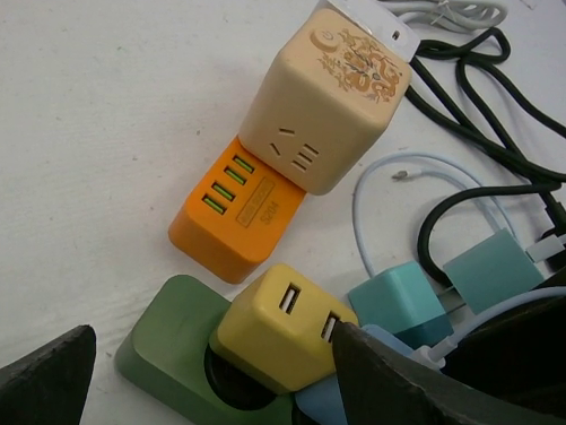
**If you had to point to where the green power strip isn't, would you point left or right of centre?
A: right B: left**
A: right

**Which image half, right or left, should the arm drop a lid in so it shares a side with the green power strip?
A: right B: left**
B: left

